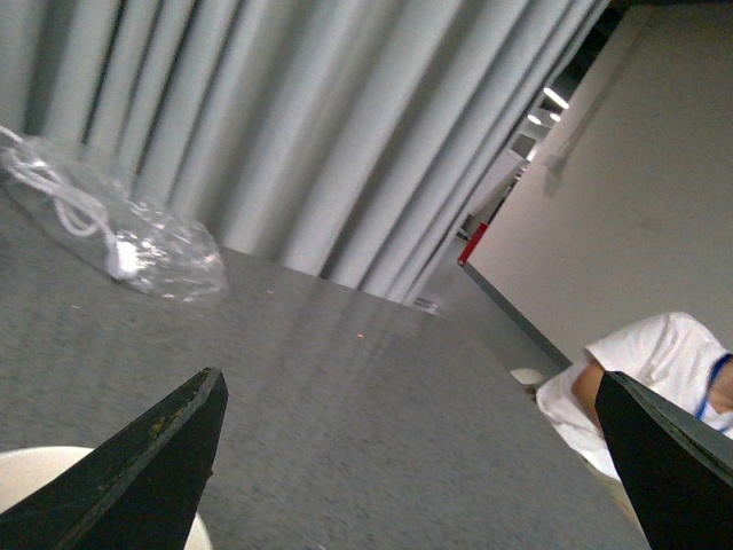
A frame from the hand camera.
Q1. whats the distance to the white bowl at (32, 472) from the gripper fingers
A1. 0.186 m

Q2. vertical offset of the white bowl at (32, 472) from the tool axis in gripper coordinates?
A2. 0.097 m down

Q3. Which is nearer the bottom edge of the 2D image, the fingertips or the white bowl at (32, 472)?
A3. the white bowl at (32, 472)

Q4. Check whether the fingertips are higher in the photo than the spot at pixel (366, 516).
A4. yes

